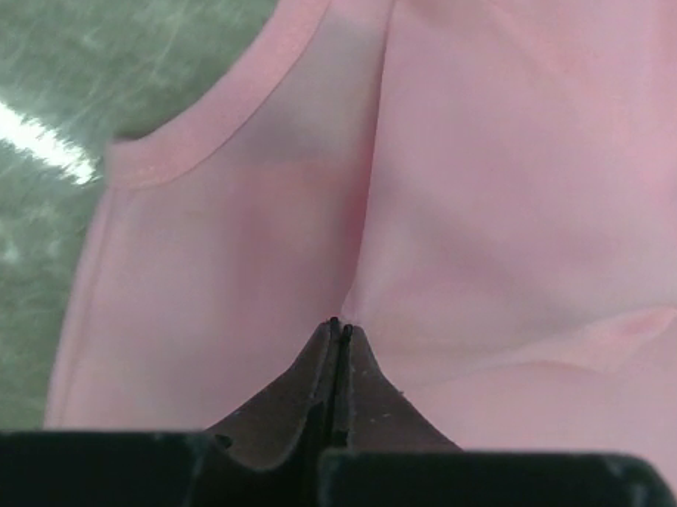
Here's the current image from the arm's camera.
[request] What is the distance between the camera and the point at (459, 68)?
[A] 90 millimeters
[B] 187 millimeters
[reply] [B] 187 millimeters
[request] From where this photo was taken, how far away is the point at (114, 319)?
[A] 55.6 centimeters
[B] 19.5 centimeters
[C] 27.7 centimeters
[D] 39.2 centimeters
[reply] [B] 19.5 centimeters
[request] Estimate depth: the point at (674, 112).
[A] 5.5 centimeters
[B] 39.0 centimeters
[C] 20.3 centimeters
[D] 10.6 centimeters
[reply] [C] 20.3 centimeters
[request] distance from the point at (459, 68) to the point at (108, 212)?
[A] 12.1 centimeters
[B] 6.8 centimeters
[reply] [A] 12.1 centimeters
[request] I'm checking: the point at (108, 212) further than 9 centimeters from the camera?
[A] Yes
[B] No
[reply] [A] Yes
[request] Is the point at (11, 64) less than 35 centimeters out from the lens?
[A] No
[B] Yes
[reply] [B] Yes
